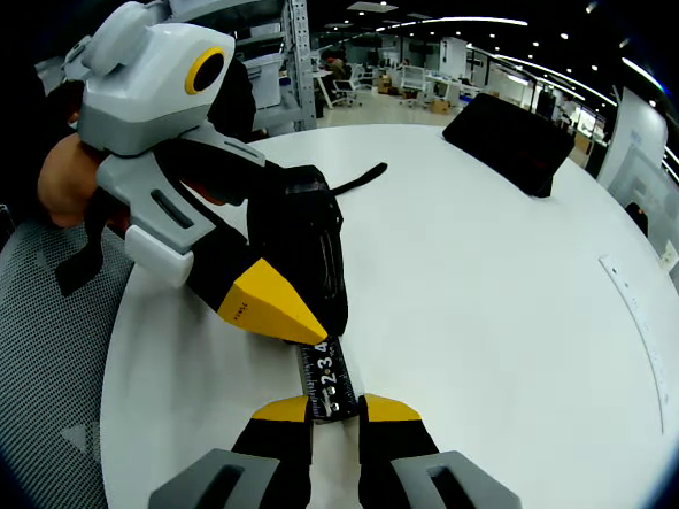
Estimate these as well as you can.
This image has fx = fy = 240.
From the camera, how far is the point at <523, 232>?
=> approximately 212 mm
What depth would a depth sensor at the camera report for the point at <452, 102>?
=> approximately 3259 mm
What's the 3D distance the point at <363, 340> to the point at <452, 102>?
=> approximately 4527 mm
what is distance of the point at <171, 331> to the camera
=> approximately 157 mm
